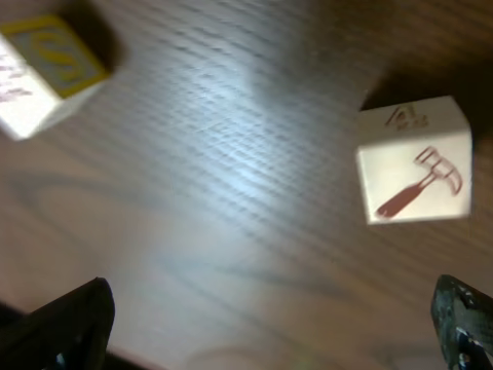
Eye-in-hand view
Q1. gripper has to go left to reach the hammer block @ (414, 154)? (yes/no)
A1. no

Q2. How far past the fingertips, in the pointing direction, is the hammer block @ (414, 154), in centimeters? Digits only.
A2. 1.9

